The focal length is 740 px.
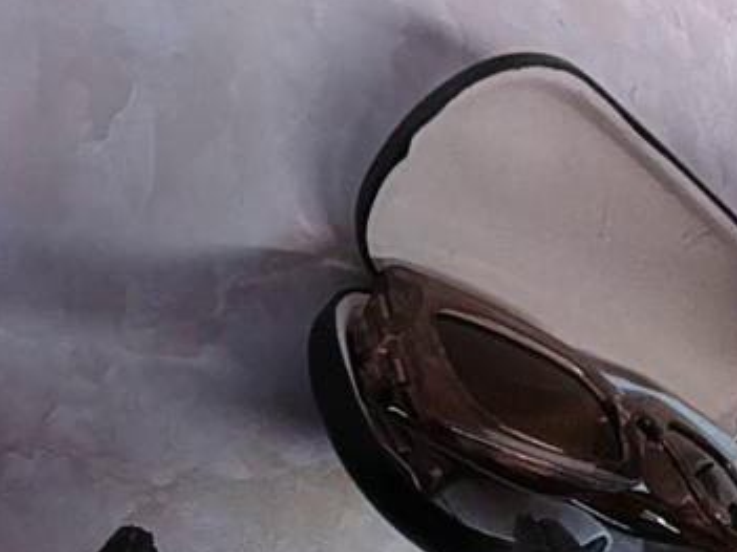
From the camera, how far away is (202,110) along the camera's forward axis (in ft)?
0.46

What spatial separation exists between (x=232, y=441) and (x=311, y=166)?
59mm

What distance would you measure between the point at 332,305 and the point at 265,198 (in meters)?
0.03

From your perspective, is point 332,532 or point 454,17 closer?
point 332,532

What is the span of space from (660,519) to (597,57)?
141mm

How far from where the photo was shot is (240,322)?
14.2 centimetres

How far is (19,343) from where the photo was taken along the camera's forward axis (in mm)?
117

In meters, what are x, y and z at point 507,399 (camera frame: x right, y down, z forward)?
(0.026, 0.024, 0.138)

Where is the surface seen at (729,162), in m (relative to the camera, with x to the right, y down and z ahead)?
(0.142, -0.041, 0.265)

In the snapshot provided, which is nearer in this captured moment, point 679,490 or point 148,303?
point 148,303

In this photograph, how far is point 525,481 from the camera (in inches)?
5.12

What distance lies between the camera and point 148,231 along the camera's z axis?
0.433 feet

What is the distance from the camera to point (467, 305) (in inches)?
5.84

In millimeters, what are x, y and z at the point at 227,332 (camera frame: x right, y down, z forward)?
(-27, 11, 140)

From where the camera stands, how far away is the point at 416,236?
0.16 m

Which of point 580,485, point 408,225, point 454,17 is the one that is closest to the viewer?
point 580,485

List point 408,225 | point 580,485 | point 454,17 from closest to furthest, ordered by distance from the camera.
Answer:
1. point 580,485
2. point 408,225
3. point 454,17

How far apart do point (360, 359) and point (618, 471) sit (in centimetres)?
6.0

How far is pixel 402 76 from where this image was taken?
0.17 meters

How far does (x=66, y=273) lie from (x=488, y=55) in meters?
0.12

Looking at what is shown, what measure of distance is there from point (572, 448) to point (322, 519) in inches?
2.05

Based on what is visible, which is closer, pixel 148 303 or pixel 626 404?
pixel 148 303

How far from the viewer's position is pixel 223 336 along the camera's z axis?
0.456 feet
